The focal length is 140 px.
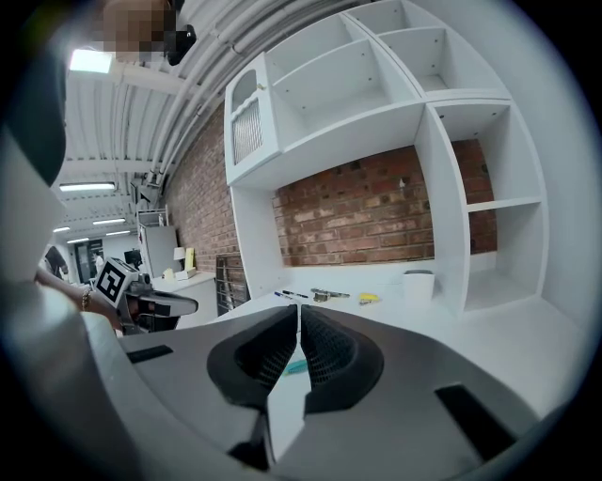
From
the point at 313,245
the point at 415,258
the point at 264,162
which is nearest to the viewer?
the point at 264,162

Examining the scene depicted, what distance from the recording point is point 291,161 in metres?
0.457

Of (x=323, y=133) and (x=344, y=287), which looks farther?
(x=344, y=287)

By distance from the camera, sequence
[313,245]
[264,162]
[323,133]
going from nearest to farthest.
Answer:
1. [323,133]
2. [264,162]
3. [313,245]

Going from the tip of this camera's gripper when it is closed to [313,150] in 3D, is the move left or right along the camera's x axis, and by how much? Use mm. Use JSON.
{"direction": "right", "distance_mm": 47}

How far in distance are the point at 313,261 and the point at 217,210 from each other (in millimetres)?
1024

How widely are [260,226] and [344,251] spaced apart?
421 mm

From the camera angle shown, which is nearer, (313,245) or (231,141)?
(231,141)

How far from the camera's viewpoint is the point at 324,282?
24.91 inches

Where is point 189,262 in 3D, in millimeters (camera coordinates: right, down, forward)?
(-1552, 317, 1675)

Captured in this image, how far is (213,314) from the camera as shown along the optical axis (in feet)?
3.739

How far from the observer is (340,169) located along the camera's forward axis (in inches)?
23.93

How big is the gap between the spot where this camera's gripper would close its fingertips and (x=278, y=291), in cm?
56.6

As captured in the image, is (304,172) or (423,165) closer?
(423,165)

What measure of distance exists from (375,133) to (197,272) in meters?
2.060

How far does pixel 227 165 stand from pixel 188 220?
5.509 feet

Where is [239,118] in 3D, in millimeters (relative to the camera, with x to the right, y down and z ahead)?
(-266, -524, 476)

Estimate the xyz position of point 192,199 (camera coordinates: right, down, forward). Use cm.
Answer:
(-138.0, -51.3, 151.7)

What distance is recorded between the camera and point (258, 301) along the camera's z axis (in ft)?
1.852

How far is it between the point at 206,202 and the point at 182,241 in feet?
3.966

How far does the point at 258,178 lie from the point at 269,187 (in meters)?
0.133

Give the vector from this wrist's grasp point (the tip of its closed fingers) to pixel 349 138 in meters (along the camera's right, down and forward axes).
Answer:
(0.150, -0.354, 0.251)

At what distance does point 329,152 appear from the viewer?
434 mm

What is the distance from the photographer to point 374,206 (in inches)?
22.06

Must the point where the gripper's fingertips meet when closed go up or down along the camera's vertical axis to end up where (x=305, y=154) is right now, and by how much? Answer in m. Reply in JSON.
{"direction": "up", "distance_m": 0.335}

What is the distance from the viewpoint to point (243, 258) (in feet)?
1.881

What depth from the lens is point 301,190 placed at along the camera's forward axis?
0.728 metres
